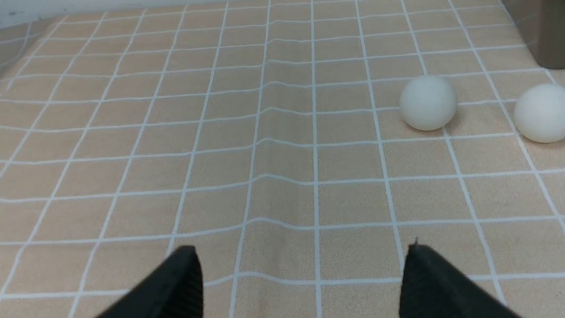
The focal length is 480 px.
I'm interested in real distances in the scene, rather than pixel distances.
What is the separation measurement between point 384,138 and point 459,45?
0.146 meters

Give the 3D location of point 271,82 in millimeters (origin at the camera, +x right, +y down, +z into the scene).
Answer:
(-10, -66, 413)

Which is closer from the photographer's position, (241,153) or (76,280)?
(76,280)

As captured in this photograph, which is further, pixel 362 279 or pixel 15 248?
pixel 15 248

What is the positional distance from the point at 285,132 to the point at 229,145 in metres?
0.044

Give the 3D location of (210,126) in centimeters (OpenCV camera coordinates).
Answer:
(-5.7, -2.5, 38.2)

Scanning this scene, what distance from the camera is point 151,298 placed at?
8.8 cm

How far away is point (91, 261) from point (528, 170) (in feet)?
0.923

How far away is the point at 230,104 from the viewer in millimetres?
401

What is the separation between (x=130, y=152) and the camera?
0.369 m

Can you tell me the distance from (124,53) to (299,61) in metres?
0.178

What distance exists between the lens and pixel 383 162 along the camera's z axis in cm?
33.1

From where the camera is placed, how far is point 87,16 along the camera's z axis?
1.819ft

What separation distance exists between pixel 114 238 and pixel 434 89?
9.20 inches

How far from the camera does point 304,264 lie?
0.276 meters

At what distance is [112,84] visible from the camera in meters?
0.444

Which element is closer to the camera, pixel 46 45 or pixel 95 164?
pixel 95 164

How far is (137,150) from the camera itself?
0.370 m

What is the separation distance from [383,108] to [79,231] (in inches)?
9.23

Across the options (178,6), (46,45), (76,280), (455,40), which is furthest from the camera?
(178,6)

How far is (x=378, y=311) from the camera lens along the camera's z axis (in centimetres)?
25.0

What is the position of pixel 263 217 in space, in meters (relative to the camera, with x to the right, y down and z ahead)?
(-0.012, 0.037, 0.304)

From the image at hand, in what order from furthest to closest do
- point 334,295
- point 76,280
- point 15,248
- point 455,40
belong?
point 455,40, point 15,248, point 76,280, point 334,295
